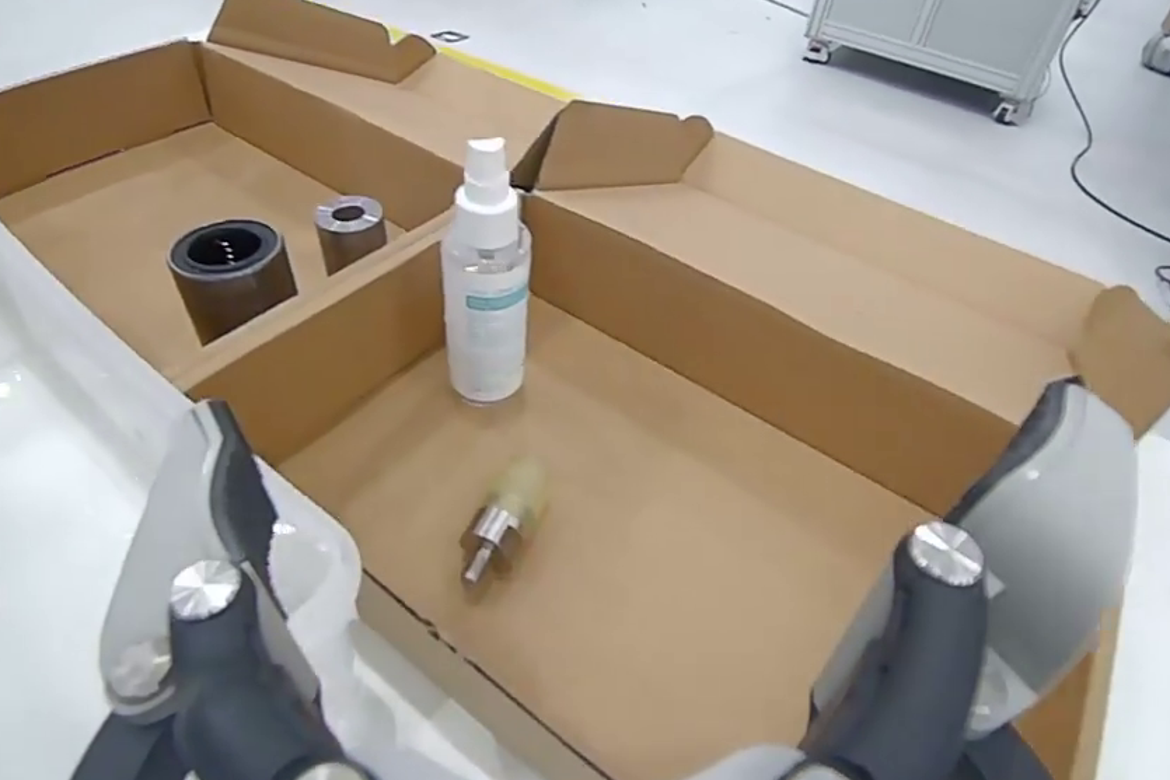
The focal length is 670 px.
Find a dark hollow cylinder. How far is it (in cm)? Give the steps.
Position in the image: (233, 276)
Opposite edges: (181, 295), (286, 249)
Size in the image = √((286 − 181)² + (295 − 249)²) = 115 px
Physical size ≈ 5.0 cm
Depth = focal length × physical size / size in the image = 670 × 5.0 / 115 = 29.1 cm
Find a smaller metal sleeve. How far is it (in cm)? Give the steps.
Position in the image: (351, 231)
Opposite edges: (318, 240), (385, 225)
Size in the image = √((385 − 318)² + (240 − 225)²) = 69 px
Physical size ≈ 3.6 cm
Depth = focal length × physical size / size in the image = 670 × 3.6 / 69 = 35.0 cm
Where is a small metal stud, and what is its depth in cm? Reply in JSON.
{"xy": [499, 527], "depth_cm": 27.8}
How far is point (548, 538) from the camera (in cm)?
29.9
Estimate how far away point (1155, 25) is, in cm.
412.9
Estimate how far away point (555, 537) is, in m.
0.299
